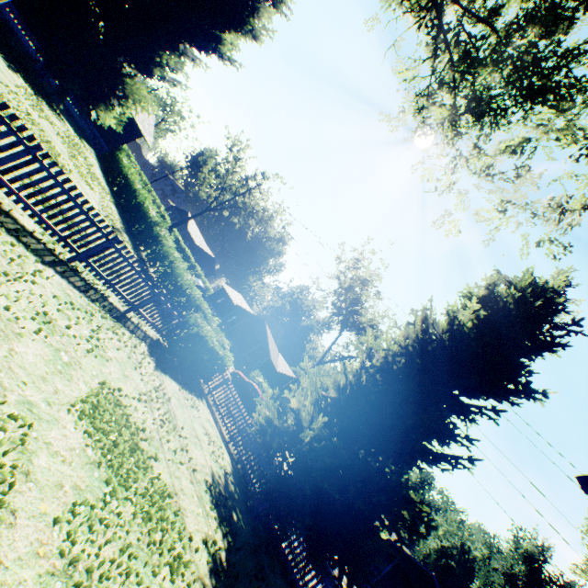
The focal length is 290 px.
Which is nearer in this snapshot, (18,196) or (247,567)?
(18,196)

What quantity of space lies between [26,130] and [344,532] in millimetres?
12506

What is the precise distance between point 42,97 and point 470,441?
89.0 ft

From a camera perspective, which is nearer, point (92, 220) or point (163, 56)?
point (92, 220)

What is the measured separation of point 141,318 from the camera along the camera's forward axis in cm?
1028

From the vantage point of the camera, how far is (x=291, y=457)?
389 inches

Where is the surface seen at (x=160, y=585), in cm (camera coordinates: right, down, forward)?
(-196, 427, 430)

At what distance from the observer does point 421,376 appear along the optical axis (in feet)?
34.0

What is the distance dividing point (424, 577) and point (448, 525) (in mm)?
23979

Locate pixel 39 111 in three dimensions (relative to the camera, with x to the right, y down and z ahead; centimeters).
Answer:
(-1256, -901, 1453)

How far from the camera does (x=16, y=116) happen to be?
555 centimetres

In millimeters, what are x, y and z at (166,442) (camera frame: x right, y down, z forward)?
(-3050, 3556, 7047)

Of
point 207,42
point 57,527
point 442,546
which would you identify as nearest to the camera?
point 57,527

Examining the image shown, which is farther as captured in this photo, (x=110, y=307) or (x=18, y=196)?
(x=110, y=307)

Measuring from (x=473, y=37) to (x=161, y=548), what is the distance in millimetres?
15333

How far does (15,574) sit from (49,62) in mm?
28688

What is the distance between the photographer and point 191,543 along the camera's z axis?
5.71 meters

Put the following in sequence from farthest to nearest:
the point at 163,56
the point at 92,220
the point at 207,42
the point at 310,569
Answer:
the point at 207,42, the point at 163,56, the point at 310,569, the point at 92,220

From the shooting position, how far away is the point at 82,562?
133 inches

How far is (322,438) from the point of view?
9.18 m

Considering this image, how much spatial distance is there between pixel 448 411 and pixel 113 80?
28.6m

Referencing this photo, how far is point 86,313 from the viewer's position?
23.0ft

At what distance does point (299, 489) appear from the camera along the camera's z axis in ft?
34.4
